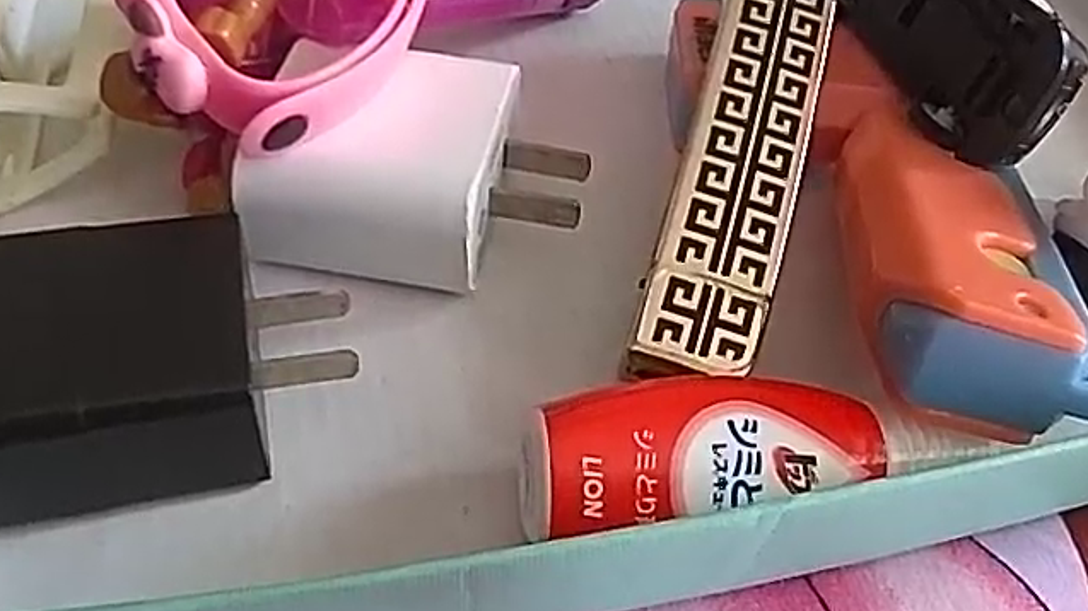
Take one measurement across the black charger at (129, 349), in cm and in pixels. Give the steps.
Real size ≈ 4.4 cm
Edges: (110, 226), (154, 501)
Size in the image = sqrt((154 - 110)^2 + (501 - 226)^2) = 278 px
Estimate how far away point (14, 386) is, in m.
0.142
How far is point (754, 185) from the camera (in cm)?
16.8
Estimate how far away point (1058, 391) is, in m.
0.139
